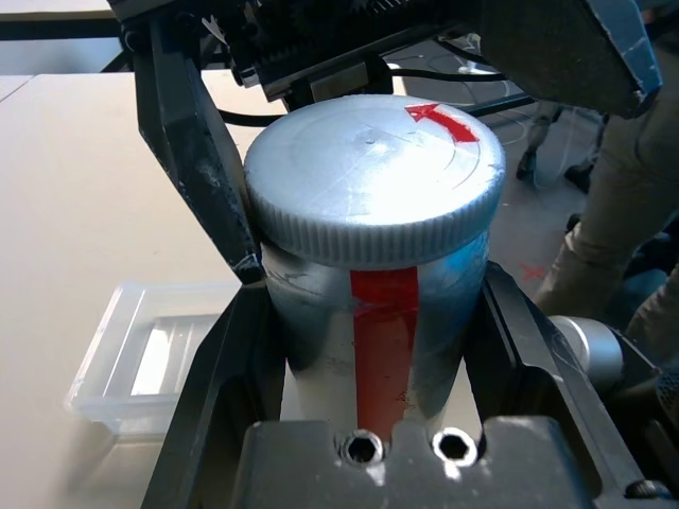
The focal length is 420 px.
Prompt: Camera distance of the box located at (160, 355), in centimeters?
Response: 29.0

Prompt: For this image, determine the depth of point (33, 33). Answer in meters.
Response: 1.081

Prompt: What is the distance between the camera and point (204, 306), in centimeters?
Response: 32.2

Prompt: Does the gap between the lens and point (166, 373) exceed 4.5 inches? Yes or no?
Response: Yes

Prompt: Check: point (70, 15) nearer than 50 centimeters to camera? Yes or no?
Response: No

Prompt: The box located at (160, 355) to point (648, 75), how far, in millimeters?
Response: 298

